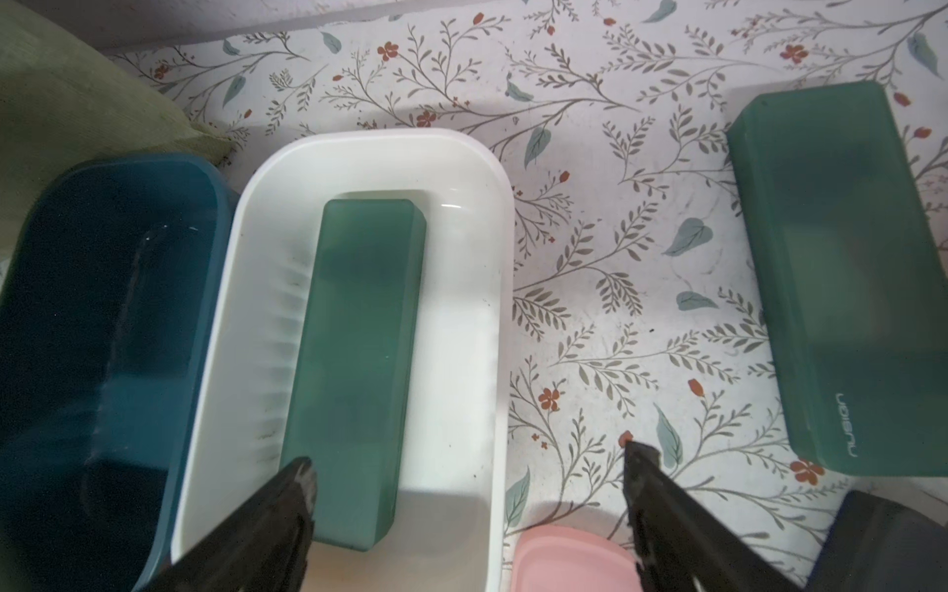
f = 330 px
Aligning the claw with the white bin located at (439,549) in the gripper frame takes 0.8 inches to the left and 5.3 inches down.
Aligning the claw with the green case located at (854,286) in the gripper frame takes 8.1 inches to the right and 0.4 inches up.
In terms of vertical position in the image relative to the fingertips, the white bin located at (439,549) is further down.
